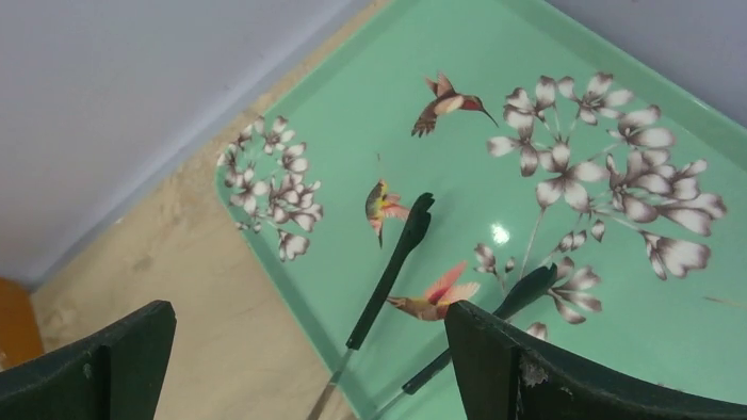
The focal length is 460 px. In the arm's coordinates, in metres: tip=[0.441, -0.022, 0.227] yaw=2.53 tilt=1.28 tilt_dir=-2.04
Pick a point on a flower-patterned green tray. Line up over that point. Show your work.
Flower-patterned green tray: pixel (602, 186)
Going straight down, the gripper lands at: (428, 372)
Error right in the picture ≈ 0.126 m
Error up in the picture ≈ 0.123 m
Picture right, in the arm's axes = (cos(yaw), sin(yaw)) = (cos(2.53), sin(2.53)) = (-0.819, 0.574)
Picture up, in the arm's axes = (-sin(yaw), cos(yaw)) = (-0.574, -0.819)
Move = error right × picture right + error up × picture up = 0.126 × (-0.819, 0.574) + 0.123 × (-0.574, -0.819) = (-0.174, -0.028) m
Goal = tip + move = (0.441, -0.022) + (-0.174, -0.028) = (0.267, -0.050) m
Length of the move = √((-0.174)² + (-0.028)²) = 0.176 m
Lined up already (within 0.02 m)? 0.176 ≥ 0.02, so no
